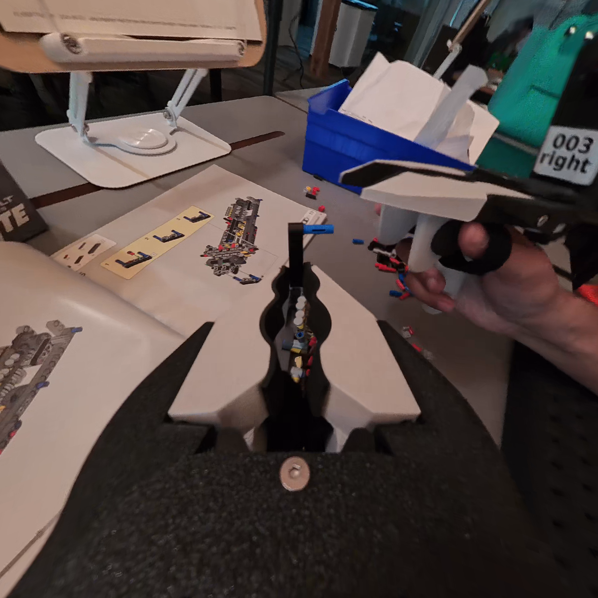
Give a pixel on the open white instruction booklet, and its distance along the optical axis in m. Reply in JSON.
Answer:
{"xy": [181, 258], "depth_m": 0.264}

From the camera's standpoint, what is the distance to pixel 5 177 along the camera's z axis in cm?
20.9

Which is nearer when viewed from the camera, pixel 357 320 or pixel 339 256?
pixel 357 320

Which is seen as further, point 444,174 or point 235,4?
point 235,4

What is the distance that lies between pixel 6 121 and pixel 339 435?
225.7 centimetres

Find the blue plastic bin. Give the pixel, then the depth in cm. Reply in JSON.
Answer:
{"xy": [349, 152], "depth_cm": 38.8}

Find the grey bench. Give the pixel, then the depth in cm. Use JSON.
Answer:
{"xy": [265, 152], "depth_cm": 45.7}

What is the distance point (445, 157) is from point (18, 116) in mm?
2209

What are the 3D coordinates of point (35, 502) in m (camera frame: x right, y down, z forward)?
(-0.146, 0.113, 0.139)

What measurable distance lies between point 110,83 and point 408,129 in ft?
8.262

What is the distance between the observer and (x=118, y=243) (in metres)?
0.259

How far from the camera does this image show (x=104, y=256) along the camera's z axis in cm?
24.4

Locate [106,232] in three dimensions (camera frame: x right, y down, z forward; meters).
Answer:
(-0.203, -0.070, 0.264)

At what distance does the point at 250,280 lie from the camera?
0.877 ft

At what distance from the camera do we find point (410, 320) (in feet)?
0.940

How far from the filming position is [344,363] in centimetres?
7.9

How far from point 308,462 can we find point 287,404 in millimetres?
151

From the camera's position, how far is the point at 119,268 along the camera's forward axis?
0.240 m

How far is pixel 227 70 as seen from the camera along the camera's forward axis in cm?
289.0

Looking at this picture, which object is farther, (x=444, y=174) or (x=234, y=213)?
(x=234, y=213)
